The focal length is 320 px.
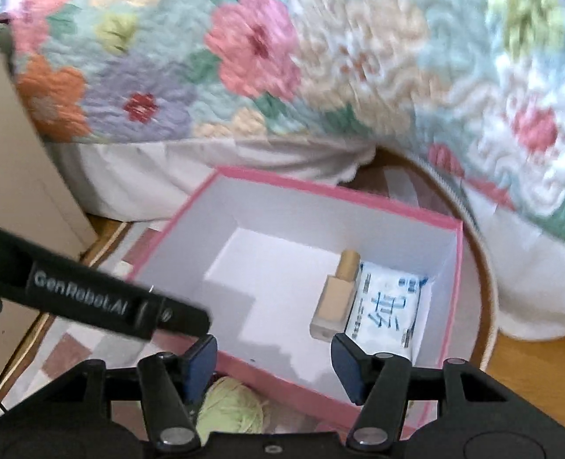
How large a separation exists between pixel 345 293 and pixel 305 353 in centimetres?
7.5

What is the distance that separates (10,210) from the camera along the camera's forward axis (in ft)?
1.05

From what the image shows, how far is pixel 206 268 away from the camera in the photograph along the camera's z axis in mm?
411

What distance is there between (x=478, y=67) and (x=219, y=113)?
0.31 m

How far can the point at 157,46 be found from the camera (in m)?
0.34

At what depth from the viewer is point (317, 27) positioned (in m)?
0.25

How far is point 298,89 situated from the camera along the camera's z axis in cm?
32.9

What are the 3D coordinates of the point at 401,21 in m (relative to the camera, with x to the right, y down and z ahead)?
(0.088, -0.158, 0.200)

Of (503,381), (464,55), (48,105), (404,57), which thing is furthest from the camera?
(48,105)

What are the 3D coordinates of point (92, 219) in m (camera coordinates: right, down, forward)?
(-0.331, -0.026, 0.512)

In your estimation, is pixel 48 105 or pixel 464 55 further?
pixel 48 105

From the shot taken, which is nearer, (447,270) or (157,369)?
(157,369)

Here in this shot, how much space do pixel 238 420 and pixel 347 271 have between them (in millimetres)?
196

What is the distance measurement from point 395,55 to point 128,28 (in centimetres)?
31.0

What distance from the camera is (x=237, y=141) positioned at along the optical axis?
1.375ft

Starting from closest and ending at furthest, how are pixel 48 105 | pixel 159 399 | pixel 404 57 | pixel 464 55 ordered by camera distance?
pixel 159 399, pixel 464 55, pixel 404 57, pixel 48 105

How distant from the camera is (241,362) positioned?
22.1cm

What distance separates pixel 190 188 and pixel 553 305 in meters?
0.47

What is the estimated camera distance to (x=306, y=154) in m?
0.42

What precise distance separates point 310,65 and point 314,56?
0.01 metres

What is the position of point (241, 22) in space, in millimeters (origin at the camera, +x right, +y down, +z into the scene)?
(-44, -242, 327)

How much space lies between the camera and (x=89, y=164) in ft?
1.45

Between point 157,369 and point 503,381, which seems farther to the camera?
point 503,381
